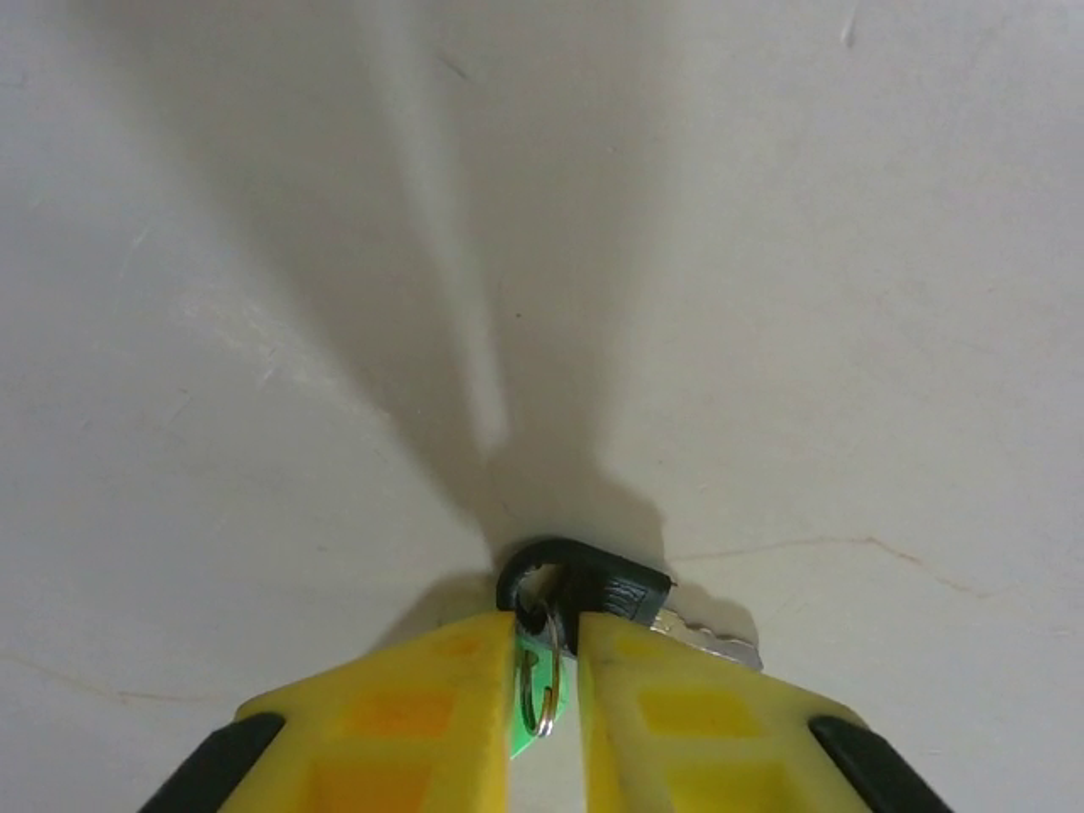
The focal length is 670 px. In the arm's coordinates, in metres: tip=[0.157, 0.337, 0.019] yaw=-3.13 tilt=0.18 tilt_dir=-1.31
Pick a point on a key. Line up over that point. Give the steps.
Key: at (597, 580)
Spot straight below the gripper: (549, 631)
Error right in the picture ≈ 0.006 m
Error up in the picture ≈ 0.010 m
Picture right, in the arm's axes = (cos(yaw), sin(yaw)) = (cos(-3.13), sin(-3.13)) = (-1.000, -0.012)
Picture up, in the arm's axes = (-sin(yaw), cos(yaw)) = (0.012, -1.000)
Move = error right × picture right + error up × picture up = 0.006 × (-1.000, -0.012) + 0.010 × (0.012, -1.000) = (-0.006, -0.010) m
New position = tip + move = (0.157, 0.337) + (-0.006, -0.010) = (0.151, 0.327) m
Distance to move = √((-0.006)² + (-0.010)²) = 0.012 m
Already lined up (within 0.02 m)? 0.012 < 0.02, so yes
